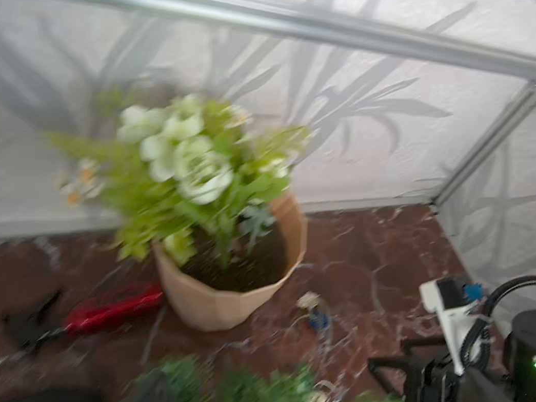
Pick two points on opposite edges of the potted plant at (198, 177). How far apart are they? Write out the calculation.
Physical span: about 29.8 cm
Endpoints: (125, 106), (292, 270)
Span in pixels = sqrt((292 - 125)^2 + (270 - 106)^2) = 234 px
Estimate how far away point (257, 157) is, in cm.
37.5
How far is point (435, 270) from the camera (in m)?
0.784
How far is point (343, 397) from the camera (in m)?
0.556
